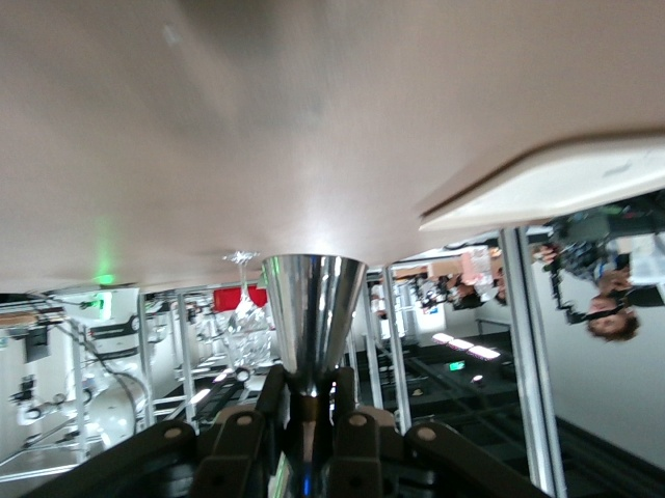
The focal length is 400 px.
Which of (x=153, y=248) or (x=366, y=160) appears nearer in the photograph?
(x=366, y=160)

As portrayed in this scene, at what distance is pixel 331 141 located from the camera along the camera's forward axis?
0.22 m

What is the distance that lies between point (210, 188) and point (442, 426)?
0.741ft

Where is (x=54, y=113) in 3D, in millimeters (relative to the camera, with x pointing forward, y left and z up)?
(154, 108, 54)

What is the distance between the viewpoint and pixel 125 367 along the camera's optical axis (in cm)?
117.7

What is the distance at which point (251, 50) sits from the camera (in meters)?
0.13

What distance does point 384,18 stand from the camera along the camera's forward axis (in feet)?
0.40

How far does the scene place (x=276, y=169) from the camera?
0.26 metres

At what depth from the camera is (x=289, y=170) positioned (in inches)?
10.34

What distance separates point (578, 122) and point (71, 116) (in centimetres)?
26.0

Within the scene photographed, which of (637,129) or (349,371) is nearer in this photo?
(349,371)

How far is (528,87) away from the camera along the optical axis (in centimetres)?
18.1

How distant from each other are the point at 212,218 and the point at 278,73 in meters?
0.26

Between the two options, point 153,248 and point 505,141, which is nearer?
point 505,141

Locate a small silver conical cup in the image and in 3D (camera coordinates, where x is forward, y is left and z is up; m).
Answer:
[312,316], at (0.137, 0.008, -0.022)

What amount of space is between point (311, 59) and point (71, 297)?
1275mm

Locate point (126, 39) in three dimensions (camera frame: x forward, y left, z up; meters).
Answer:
(0.117, 0.062, 0.063)

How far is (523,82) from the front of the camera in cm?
17.5
